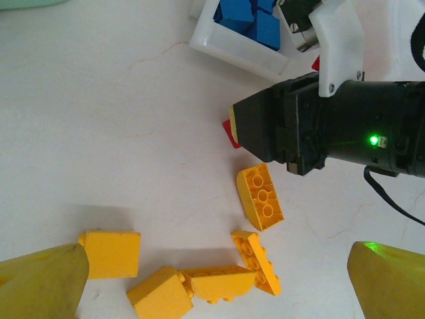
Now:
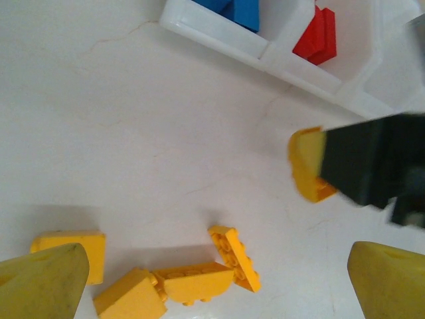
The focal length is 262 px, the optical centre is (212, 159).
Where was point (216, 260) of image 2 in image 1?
[238, 264]
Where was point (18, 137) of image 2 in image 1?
[67, 145]
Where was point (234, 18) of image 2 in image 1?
[256, 38]
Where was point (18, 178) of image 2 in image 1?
[67, 181]
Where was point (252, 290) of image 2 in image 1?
[273, 294]
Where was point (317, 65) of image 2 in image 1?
hidden
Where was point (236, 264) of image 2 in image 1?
[258, 267]
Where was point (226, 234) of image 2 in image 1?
[248, 238]
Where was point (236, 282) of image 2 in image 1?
[257, 285]
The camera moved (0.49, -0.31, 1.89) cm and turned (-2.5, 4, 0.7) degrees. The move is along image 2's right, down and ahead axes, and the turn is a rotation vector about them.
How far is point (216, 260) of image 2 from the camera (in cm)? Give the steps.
Match in image 1: (238, 264)
Lens distortion: small
With the camera's turn undone = (238, 264) rotated by (2.5, -4, -0.7) degrees = (221, 250)
Disparity in y = 250 − 260 = -10 px
Pixels from centre = 250 − 159 = 91 px
Depth = (focal length × move down − pixels from centre × move ahead) ÷ disparity = (262 × (-0.31) − 91 × 1.89) ÷ (-10) = (-81.22 − 171.99) ÷ (-10) = -253.21 ÷ (-10) = 25.3 cm
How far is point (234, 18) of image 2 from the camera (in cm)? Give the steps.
Match in image 1: (256, 38)
Lens distortion: small
With the camera's turn undone = (256, 38) rotated by (2.5, -4, -0.7) degrees = (237, 25)
Disparity in y = 25 − 18 = 7 px, too small to triangulate
Depth ≈ 25.7 cm
